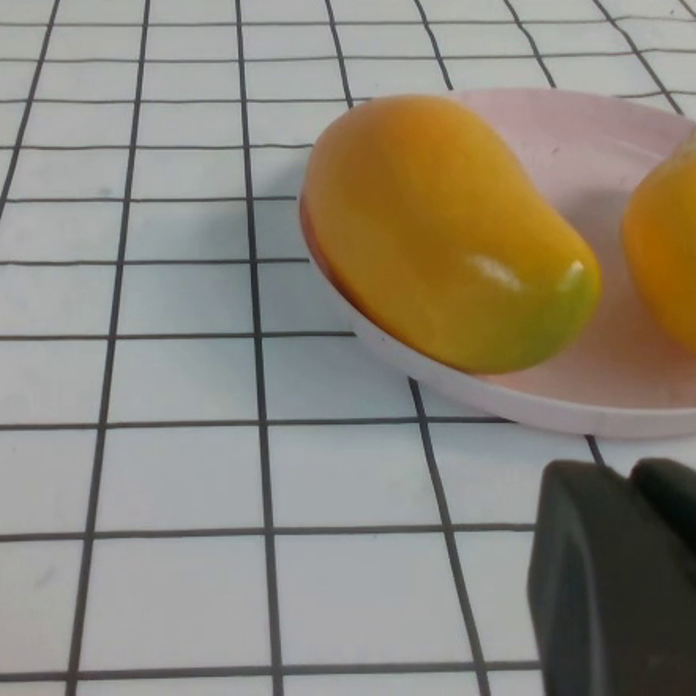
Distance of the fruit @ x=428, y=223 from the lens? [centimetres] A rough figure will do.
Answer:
27 cm.
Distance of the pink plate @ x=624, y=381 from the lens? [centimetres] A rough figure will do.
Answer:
30 cm.
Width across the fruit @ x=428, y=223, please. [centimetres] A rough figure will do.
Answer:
6 cm.
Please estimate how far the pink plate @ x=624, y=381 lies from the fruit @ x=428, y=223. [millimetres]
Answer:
85 mm.
